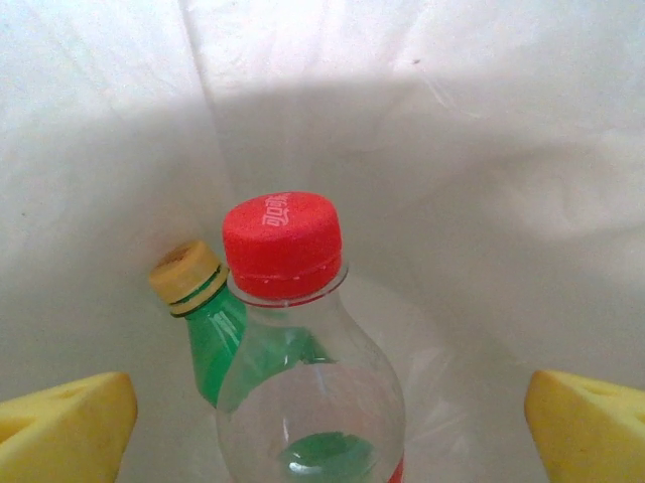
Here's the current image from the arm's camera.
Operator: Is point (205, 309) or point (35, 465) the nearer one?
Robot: point (35, 465)
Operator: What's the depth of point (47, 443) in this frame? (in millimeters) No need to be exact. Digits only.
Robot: 66
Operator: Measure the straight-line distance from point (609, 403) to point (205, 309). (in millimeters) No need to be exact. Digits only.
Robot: 146
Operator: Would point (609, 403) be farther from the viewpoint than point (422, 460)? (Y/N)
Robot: N
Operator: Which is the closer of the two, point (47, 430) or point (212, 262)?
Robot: point (47, 430)
